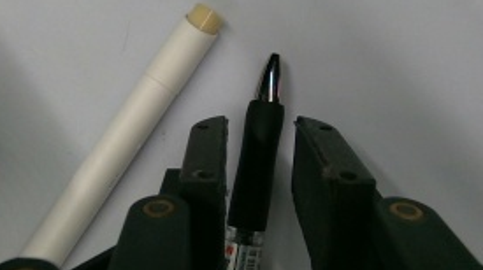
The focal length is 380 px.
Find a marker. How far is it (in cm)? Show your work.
Position in the image: (180, 55)
Opposite edges: (110, 128), (139, 148)
Span in the image = √((139 − 110)² + (148 − 128)²) = 35 px
True span ≈ 1.1 cm
Distance from the camera = focal length × true span / span in the image = 380 × 1.1 / 35 = 11.9 cm
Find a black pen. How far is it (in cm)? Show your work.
Position in the image: (246, 207)
Opposite edges: (235, 189), (269, 195)
Span in the image = √((269 − 235)² + (195 − 189)²) = 35 px
True span ≈ 1.1 cm
Distance from the camera = focal length × true span / span in the image = 380 × 1.1 / 35 = 11.9 cm
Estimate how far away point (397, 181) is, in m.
0.120
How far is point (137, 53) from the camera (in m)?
0.132
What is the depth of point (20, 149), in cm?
13.1
